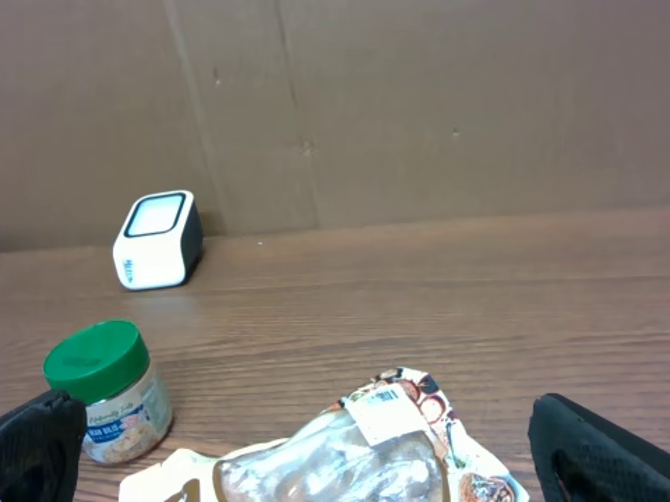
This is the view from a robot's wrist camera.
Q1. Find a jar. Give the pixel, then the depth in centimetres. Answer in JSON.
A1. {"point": [103, 391], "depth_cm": 29.0}

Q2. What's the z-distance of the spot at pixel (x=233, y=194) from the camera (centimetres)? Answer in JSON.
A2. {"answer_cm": 66.1}

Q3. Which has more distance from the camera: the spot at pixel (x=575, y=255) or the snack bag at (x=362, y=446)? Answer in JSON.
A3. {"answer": "spot at pixel (x=575, y=255)"}

